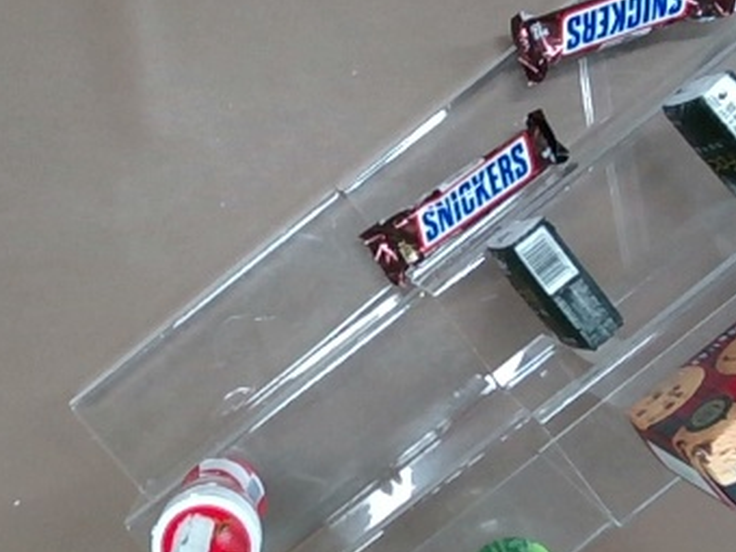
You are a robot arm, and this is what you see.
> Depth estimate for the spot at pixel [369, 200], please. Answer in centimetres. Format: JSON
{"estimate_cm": 58.9}
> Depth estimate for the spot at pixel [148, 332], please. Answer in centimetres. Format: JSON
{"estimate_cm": 58.3}
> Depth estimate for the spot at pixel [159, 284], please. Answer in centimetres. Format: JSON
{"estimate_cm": 58.5}
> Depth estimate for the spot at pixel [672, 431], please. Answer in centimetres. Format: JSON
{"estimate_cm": 40.4}
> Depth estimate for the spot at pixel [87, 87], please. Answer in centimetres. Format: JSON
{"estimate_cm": 58.0}
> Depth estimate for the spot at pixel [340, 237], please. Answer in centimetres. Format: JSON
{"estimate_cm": 59.0}
